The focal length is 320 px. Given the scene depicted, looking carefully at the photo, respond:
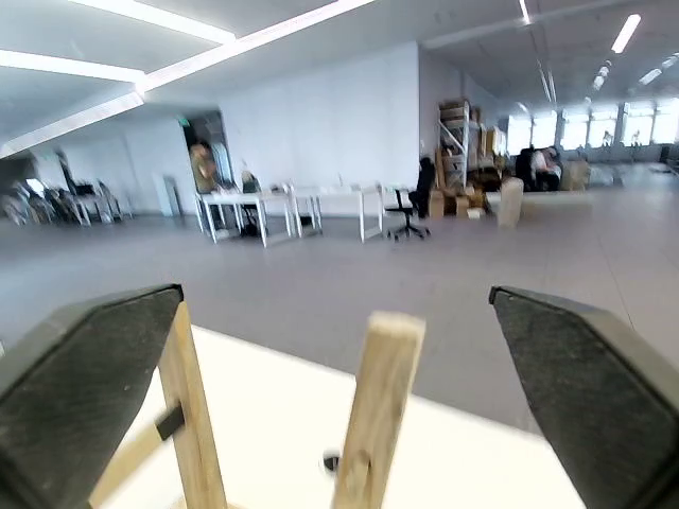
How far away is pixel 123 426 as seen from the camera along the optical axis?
0.073 metres

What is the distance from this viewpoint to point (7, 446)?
4.5 cm

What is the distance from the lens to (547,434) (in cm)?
7.5

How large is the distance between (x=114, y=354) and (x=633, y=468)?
3.93 inches

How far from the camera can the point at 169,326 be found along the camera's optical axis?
0.093m

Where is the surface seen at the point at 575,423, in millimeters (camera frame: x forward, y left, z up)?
(66, -48, -31)

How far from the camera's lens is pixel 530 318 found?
8.1cm

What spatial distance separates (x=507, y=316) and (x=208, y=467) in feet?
0.761

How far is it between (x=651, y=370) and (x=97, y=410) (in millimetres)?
101

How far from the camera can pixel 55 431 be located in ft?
0.176

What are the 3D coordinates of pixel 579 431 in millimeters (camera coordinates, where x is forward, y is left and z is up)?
(65, -49, -32)

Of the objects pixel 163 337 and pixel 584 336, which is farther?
pixel 163 337

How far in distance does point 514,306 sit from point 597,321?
25 mm

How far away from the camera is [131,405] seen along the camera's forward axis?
7.5 centimetres

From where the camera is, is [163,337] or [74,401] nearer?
[74,401]

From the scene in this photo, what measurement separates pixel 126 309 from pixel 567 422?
10.1cm

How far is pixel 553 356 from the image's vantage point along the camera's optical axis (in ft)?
0.238

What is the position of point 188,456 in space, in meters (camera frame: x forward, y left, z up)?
(0.223, 0.104, -0.127)

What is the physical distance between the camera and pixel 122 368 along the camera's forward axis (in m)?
0.073

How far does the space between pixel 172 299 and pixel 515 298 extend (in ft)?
0.321

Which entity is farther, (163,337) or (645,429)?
(163,337)
